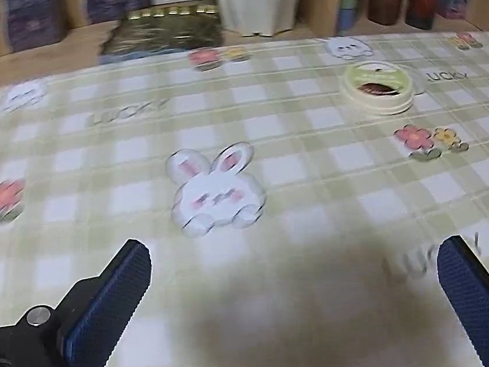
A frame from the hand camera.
The true width of the round green-lidded yogurt tub seen at [379, 88] is 8.5 centimeters.
From where the picture was taken, the round green-lidded yogurt tub seen at [379, 88] is about 38.8 centimeters away.
